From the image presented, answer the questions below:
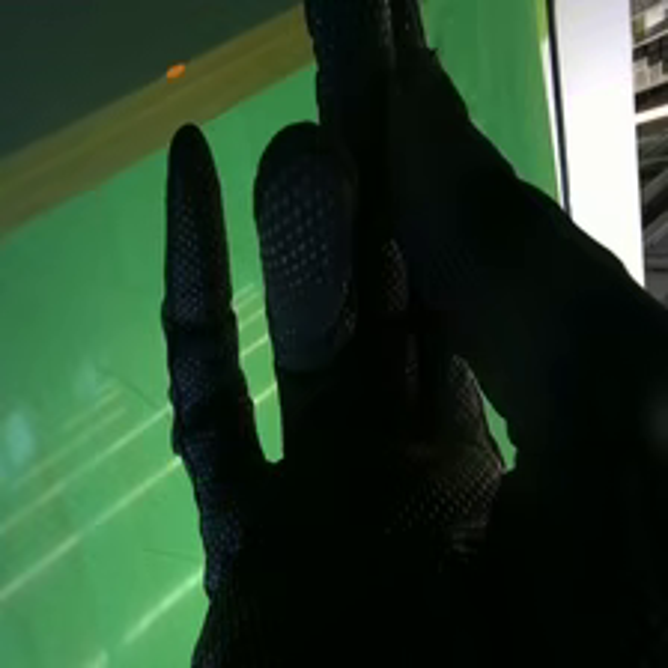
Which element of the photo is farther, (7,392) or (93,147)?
(7,392)

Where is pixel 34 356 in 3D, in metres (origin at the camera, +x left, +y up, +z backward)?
(0.580, -0.028, -0.639)

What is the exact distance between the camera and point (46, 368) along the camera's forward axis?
64.7 centimetres

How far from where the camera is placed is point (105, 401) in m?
0.681

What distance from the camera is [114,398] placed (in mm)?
684

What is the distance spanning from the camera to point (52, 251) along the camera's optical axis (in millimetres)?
626

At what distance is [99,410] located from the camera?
68.0cm

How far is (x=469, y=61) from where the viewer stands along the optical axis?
2.567 feet

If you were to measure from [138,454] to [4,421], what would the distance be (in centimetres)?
23.0

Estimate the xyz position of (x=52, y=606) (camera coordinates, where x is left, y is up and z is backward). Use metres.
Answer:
(0.595, -0.324, -0.698)

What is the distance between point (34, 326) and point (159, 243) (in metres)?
0.240

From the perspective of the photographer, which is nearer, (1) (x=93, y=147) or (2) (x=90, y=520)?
(1) (x=93, y=147)

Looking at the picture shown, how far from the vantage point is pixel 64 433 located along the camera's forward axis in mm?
669

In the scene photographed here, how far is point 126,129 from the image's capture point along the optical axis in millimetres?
256

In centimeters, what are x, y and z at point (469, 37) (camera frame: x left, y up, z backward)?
(-30.7, 38.3, -77.7)

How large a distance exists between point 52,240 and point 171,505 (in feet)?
1.222

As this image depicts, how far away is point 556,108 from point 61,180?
3.472 ft

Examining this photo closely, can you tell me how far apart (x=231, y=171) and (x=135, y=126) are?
1.485 ft

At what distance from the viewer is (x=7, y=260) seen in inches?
24.01

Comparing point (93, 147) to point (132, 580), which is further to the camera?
point (132, 580)

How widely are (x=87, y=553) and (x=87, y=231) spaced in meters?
0.382
